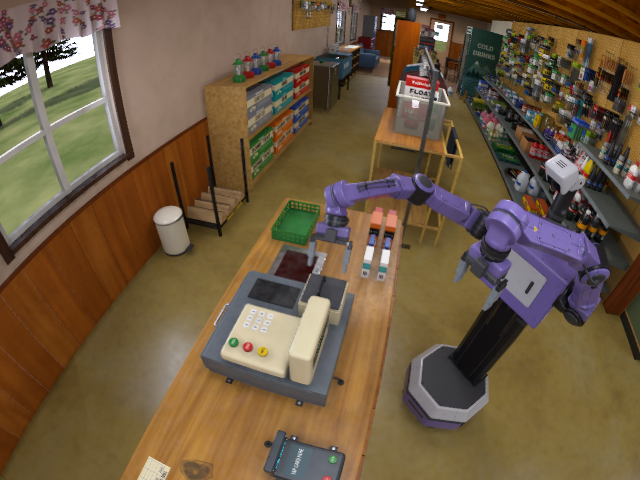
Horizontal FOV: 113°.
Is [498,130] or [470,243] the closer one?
[470,243]

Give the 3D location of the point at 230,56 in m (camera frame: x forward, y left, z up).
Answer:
(3.007, 0.960, 1.969)

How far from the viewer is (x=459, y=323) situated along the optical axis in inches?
85.81

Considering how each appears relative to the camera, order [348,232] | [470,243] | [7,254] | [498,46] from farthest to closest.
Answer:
[498,46]
[470,243]
[7,254]
[348,232]

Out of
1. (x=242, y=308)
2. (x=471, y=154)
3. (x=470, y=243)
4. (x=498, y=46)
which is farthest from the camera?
(x=498, y=46)

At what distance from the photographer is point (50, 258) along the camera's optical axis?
4.958ft

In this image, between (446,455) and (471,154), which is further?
(471,154)

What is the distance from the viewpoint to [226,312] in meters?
1.014

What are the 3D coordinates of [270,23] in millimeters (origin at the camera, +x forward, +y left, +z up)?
(3618, 659, 2881)

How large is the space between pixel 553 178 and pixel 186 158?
2.853 m

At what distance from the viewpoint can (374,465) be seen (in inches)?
56.43

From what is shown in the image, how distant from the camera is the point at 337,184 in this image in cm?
89.9

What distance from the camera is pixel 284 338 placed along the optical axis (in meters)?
0.895

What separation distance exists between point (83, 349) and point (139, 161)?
4.833 ft

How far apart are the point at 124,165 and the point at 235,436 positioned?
205.5 centimetres

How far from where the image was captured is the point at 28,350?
4.427 feet

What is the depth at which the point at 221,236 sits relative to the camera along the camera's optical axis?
2810mm

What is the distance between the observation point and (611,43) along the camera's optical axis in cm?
213.8

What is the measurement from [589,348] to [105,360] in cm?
370.0

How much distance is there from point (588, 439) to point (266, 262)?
7.884ft

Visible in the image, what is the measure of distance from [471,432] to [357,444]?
1.245 m

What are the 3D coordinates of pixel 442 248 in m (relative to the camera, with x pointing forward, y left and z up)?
(2.814, -1.117, -0.078)

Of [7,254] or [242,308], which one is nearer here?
[242,308]
